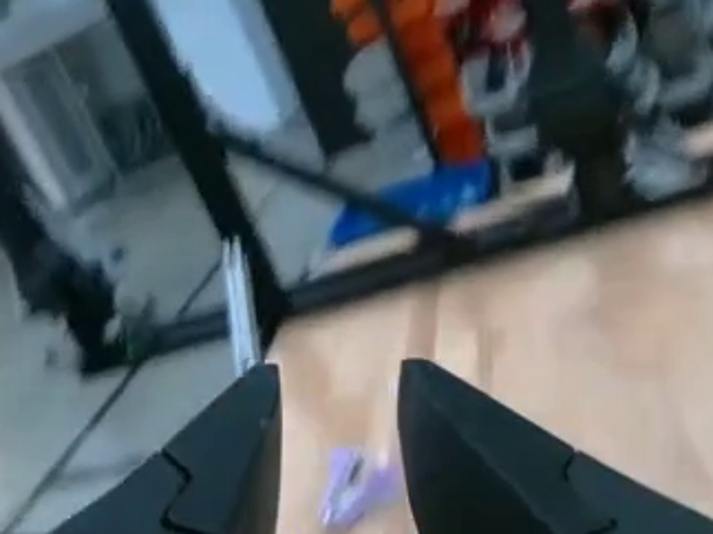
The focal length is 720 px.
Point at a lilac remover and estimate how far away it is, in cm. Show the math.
Pixel: (352, 490)
Edges: (360, 451), (360, 519)
Size in the image = 519 - 451 = 68 px
Real size ≈ 4.3 cm
Distance from the camera = focal length * real size / size in the image = 720 * 4.3 / 68 = 45.5 cm
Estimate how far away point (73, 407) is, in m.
3.122
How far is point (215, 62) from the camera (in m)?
4.833
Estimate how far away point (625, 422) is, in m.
0.429
